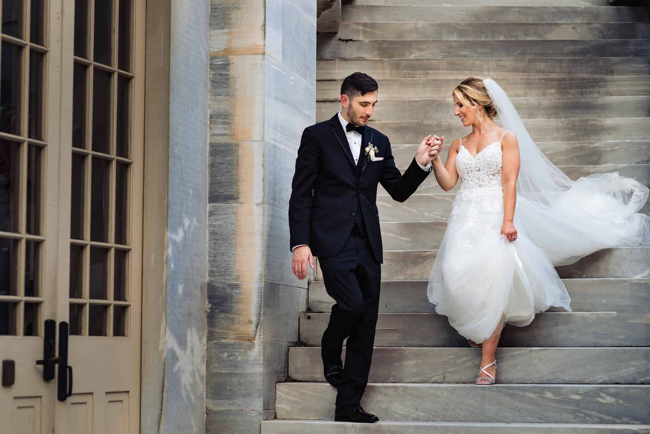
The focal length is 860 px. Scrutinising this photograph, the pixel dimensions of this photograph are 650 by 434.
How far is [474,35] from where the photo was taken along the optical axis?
394 inches

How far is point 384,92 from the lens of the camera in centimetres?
883

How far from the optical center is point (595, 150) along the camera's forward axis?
7.52 meters

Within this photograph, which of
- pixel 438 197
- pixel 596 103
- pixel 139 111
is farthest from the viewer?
pixel 596 103

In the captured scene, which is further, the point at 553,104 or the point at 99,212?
the point at 553,104

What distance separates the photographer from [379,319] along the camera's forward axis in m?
5.56

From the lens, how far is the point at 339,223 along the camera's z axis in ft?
15.7

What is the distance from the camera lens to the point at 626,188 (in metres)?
6.46

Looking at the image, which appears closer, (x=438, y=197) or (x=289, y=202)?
(x=289, y=202)

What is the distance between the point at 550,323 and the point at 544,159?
1.32 metres

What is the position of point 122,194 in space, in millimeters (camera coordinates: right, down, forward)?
(-1093, -119, 4656)

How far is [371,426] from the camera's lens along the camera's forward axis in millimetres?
4750

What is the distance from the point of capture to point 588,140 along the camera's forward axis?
790cm

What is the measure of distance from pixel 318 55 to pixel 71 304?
19.3 feet

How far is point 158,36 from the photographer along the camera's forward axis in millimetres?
4879

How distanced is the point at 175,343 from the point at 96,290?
1.91 feet

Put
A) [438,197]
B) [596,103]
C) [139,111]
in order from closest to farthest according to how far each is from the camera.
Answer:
[139,111], [438,197], [596,103]

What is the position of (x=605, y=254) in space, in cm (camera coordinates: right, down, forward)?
(193, 26, 593)

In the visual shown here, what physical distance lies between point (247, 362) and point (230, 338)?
179 mm

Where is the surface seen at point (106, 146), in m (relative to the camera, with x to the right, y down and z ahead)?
(-1.15, -0.37, 4.52)

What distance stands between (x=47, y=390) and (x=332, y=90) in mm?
5405

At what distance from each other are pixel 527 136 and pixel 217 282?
228 centimetres

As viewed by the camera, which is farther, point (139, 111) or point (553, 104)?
point (553, 104)
